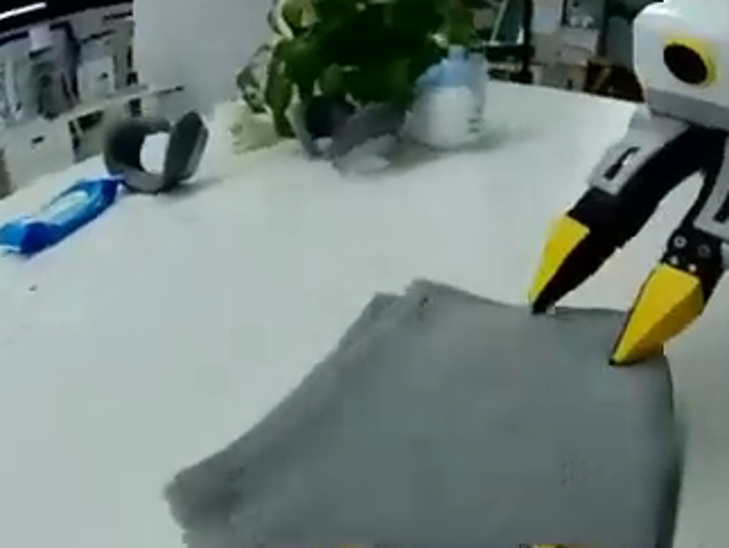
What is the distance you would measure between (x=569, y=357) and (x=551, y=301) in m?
0.038

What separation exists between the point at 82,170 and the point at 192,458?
86.2cm

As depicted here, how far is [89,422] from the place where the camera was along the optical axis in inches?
9.26

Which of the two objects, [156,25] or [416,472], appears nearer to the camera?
[416,472]

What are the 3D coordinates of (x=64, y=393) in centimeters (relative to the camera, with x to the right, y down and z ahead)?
(-20.0, 6.7, 26.0)

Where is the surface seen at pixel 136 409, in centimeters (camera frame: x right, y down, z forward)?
(-13.4, 7.1, 24.4)

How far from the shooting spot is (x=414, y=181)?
559 millimetres

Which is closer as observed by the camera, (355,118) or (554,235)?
(554,235)

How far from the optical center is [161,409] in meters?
0.243

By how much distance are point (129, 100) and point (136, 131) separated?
2.554 metres

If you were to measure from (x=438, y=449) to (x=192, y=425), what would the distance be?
13.6 centimetres

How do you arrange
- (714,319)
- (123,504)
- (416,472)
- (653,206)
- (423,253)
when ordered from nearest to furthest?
1. (416,472)
2. (123,504)
3. (653,206)
4. (714,319)
5. (423,253)

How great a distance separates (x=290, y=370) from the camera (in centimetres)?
26.5

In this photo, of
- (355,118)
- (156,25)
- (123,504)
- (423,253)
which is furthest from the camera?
(156,25)

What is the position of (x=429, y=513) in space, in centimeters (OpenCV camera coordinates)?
(1.9, 7.7, 14.1)

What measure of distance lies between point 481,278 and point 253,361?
0.572 feet

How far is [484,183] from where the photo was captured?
1.786ft

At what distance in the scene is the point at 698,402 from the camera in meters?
0.214

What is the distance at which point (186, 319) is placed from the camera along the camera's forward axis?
32.3cm

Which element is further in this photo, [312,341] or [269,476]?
[312,341]

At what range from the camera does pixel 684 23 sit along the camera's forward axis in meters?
0.152

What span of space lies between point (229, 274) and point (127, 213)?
0.900ft

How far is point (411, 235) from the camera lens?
0.420 m
